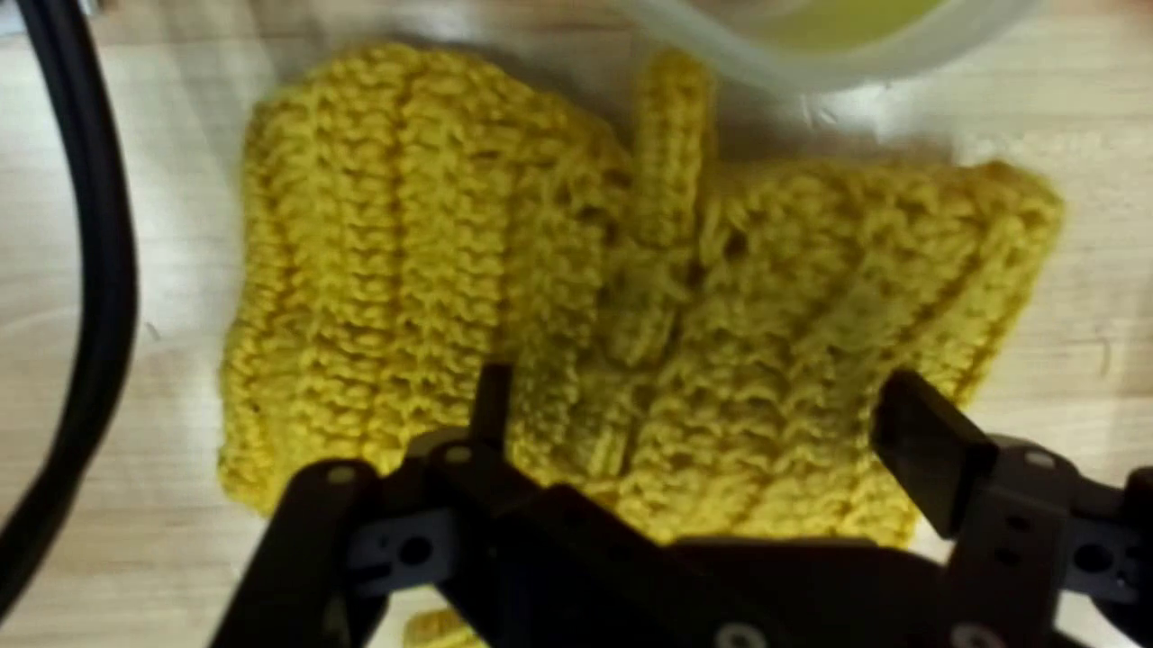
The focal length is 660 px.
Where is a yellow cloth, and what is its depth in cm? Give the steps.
Location: (706, 295)
Edges: (246, 267), (1012, 321)
Size in the image = √((1012 - 246)² + (321 - 267)²) = 768 px
Actual size ≈ 18.1 cm
Depth = focal length × actual size / size in the image = 660 × 18.1 / 768 = 15.6 cm
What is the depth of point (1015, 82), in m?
0.159
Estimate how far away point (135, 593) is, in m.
0.219
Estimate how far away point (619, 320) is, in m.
0.148
